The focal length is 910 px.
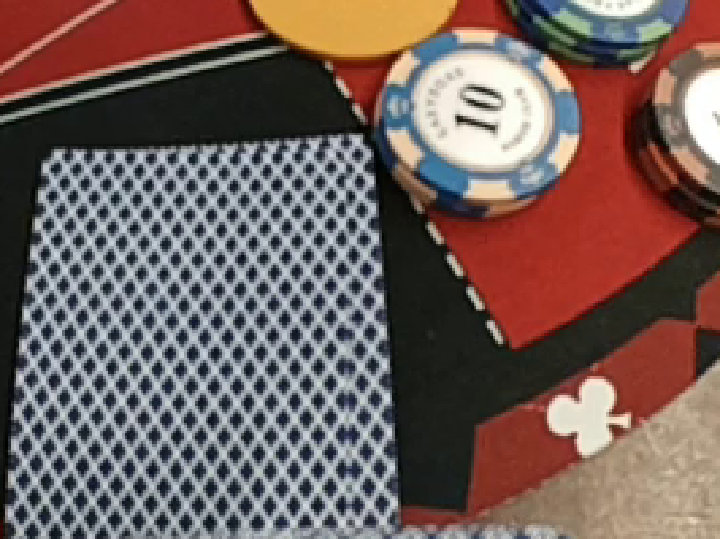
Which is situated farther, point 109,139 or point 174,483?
point 109,139

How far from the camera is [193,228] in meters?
0.175

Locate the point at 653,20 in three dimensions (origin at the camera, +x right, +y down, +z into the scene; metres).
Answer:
(0.064, -0.055, 0.188)

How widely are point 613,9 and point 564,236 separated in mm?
53

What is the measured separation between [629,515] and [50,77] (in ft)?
0.493

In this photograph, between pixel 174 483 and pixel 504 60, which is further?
pixel 504 60

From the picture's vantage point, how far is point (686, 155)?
0.176 m

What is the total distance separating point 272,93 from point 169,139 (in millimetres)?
24

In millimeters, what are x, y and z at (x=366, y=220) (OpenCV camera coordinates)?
(1, -9, 175)

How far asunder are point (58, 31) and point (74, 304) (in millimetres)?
68

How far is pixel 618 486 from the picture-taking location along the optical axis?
0.533ft

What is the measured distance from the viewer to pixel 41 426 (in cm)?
15.8

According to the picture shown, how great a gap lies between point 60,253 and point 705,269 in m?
0.129

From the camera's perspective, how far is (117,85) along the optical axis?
18.9 cm

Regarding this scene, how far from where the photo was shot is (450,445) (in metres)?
0.163

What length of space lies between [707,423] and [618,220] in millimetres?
44

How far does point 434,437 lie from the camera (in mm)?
163

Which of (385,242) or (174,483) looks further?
(385,242)

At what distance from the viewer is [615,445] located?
16.5cm

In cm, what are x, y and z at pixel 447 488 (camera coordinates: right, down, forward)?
(1.6, 3.9, 15.9)

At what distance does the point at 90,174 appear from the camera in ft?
0.581
